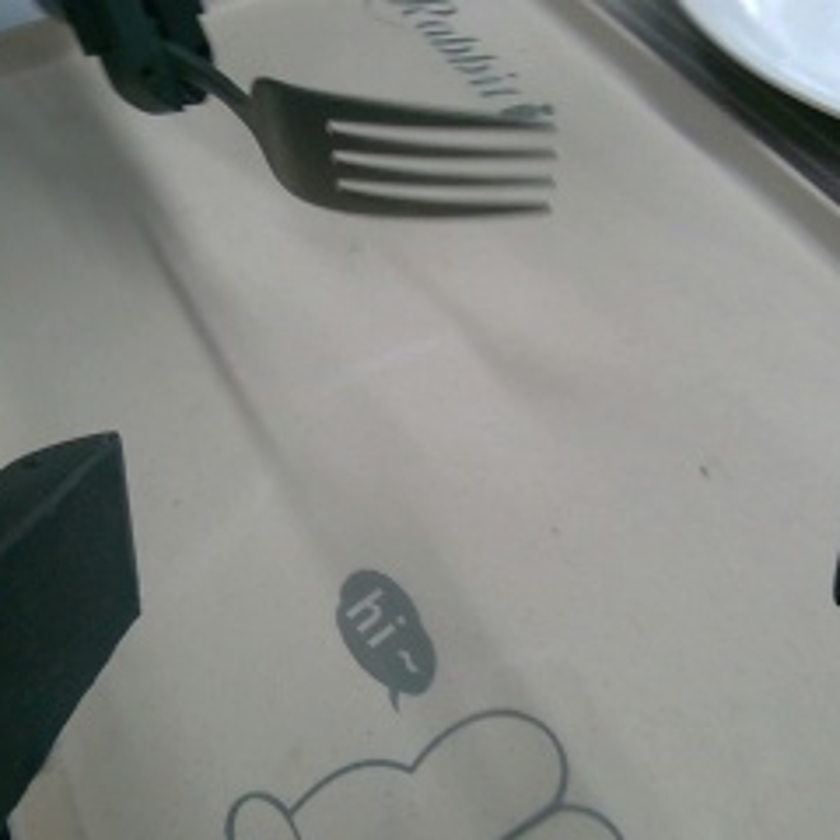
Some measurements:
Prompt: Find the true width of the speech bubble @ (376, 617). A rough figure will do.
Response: 0.02 m

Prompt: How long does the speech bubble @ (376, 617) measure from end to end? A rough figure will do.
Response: 0.03 m

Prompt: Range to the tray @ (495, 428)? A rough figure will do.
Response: 0.21 m

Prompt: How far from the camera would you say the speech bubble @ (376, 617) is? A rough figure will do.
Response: 0.18 m

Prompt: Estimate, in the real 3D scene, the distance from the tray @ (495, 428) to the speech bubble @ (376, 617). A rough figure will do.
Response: 0.06 m

